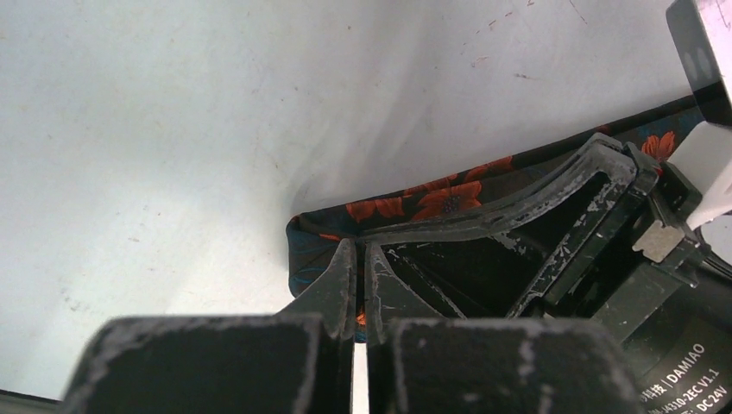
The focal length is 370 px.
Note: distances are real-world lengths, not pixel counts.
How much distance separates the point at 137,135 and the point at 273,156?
0.055 m

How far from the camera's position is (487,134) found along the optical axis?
0.213 metres

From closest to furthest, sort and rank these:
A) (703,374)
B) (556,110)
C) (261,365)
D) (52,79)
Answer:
(261,365) < (703,374) < (52,79) < (556,110)

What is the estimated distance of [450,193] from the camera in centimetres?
20.4

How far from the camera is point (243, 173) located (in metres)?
0.170

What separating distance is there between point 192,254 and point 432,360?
16.5 cm

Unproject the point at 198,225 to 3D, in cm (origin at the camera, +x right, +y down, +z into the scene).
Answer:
(-7.8, 0.8, 16.9)

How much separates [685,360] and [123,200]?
8.13 inches

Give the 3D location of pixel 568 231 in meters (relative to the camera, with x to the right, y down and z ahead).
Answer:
(0.060, 0.007, 0.110)

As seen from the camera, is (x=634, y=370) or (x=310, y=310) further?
(x=634, y=370)

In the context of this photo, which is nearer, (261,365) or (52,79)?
(261,365)

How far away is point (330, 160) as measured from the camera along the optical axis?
0.603ft

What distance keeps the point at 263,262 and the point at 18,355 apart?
10.7cm

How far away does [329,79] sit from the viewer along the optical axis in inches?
6.82

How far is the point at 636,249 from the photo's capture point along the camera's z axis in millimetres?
91

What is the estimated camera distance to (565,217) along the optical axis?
0.113 metres

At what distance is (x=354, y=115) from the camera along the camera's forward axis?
0.597 ft

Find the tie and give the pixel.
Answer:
(448, 200)
